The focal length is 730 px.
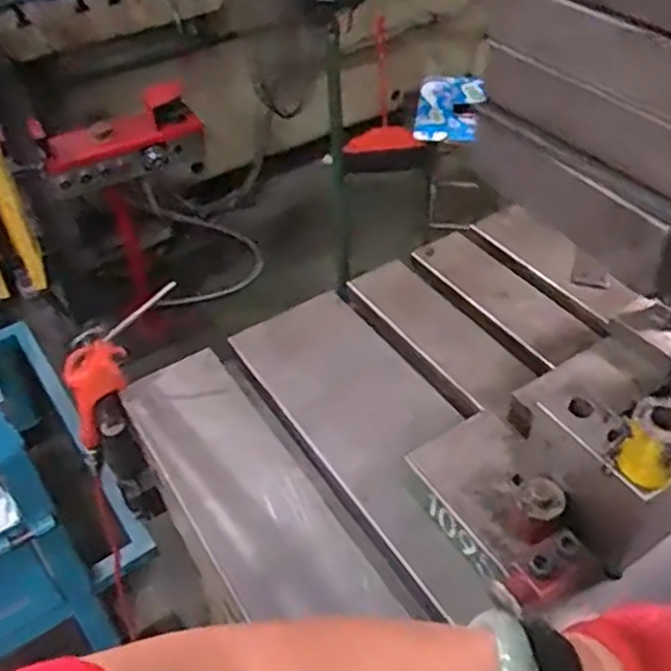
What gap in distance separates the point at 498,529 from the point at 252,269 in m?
1.530

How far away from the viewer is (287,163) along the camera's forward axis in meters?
2.123

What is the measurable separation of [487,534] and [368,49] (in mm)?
1934

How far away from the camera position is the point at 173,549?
3.320 feet

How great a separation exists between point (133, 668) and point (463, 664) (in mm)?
159

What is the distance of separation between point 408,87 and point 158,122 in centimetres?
96.0

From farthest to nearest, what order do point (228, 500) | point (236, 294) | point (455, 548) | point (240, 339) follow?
1. point (236, 294)
2. point (240, 339)
3. point (228, 500)
4. point (455, 548)

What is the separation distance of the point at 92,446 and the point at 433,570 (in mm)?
383

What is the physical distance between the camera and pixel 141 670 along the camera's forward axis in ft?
1.059

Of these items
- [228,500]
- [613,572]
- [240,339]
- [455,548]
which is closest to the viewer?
[613,572]

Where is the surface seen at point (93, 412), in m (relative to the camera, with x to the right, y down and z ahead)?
(-0.253, 0.080, 0.769)

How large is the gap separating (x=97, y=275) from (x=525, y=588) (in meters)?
1.670

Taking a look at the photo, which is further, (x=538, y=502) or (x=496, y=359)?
(x=496, y=359)

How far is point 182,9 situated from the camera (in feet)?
5.049

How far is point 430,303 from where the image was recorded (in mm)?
839

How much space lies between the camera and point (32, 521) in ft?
2.789

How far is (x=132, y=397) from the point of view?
2.489 ft

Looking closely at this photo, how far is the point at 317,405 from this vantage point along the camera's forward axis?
2.475 ft

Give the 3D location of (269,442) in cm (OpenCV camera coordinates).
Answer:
(-6.7, 10.8, 75.0)

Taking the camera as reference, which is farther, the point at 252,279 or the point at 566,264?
the point at 252,279

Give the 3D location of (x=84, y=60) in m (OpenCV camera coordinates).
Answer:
(-0.541, -0.592, 1.530)

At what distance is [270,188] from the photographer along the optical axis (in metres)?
2.204

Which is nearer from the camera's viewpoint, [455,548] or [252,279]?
[455,548]
